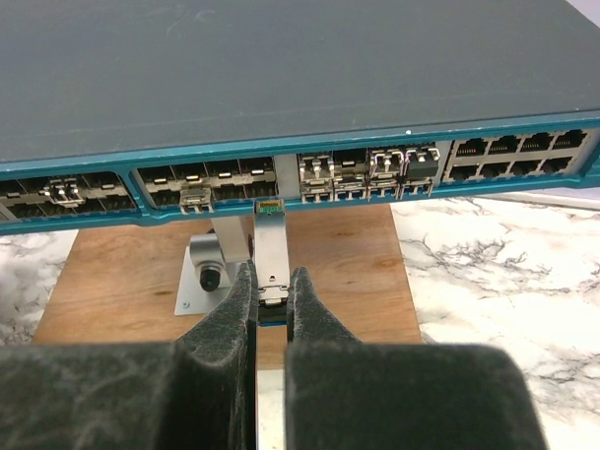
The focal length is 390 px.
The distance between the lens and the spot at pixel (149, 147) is 157 millimeters.
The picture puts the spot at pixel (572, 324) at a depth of 401 millimeters.
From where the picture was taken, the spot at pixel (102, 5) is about 252 millimeters away.
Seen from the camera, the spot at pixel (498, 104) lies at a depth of 163 millimeters.
